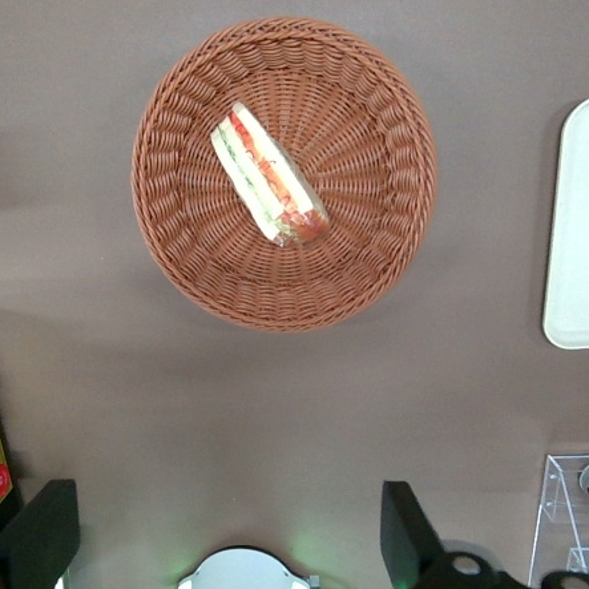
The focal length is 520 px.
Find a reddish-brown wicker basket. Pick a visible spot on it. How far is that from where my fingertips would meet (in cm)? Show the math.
Where the fingertips would meet: at (233, 488), depth ~ 16.3 cm
Reddish-brown wicker basket: at (323, 91), depth ~ 50.4 cm
Forward = object depth - fingertip depth = 50.4 - 16.3 = 34.1 cm
Right of the fingertips ~ 6.3 cm
Down from the fingertips ~ -28.0 cm
Straight-line distance = sqrt(forward**2 + right**2 + down**2) = sqrt(34.1**2 + 6.3**2 + (-28.0)**2) = 44.6 cm
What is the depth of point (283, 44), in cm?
46.2
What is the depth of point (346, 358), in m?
0.613
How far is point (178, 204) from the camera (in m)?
0.548
